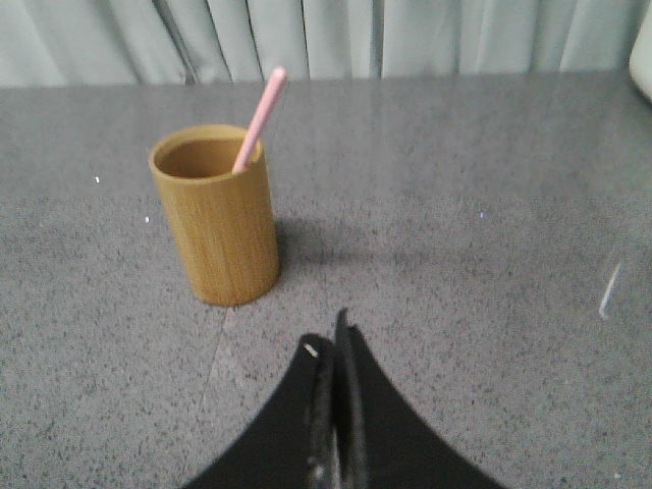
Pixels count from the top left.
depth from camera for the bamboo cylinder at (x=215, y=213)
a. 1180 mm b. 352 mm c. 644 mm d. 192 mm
b. 352 mm
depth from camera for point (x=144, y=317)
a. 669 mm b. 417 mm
b. 417 mm
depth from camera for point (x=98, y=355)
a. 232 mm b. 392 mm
b. 392 mm
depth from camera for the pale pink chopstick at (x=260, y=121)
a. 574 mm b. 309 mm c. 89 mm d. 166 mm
b. 309 mm
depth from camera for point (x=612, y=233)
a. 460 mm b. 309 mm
a. 460 mm
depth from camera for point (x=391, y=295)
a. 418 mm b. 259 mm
a. 418 mm
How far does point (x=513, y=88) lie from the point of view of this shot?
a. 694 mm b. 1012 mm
a. 694 mm
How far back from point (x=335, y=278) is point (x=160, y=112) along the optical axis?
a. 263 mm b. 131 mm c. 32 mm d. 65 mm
a. 263 mm
